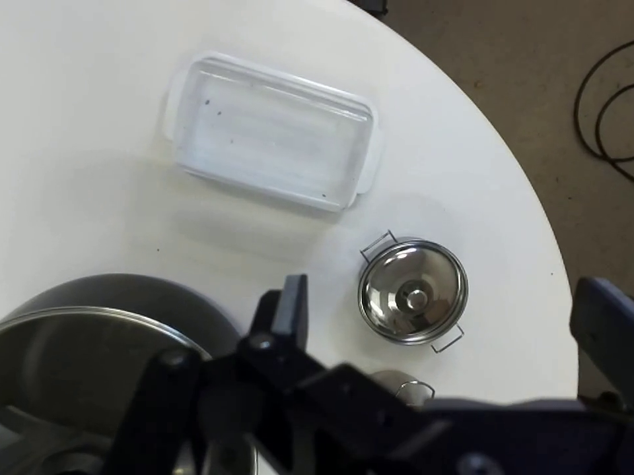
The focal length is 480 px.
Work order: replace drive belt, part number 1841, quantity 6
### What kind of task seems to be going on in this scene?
Handling kitchenware on a table

### what is distance of the point at (371,230) to the camera
45.0 centimetres

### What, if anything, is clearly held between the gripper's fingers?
Nothing that can be seen

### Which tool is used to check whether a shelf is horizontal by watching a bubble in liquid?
A spirit level

### Need depth of the lid near (394,280) from the camera.
43.5 centimetres

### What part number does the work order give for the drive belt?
1841

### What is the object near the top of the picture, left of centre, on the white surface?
It is a clear rectangular dish with a handle at each end.

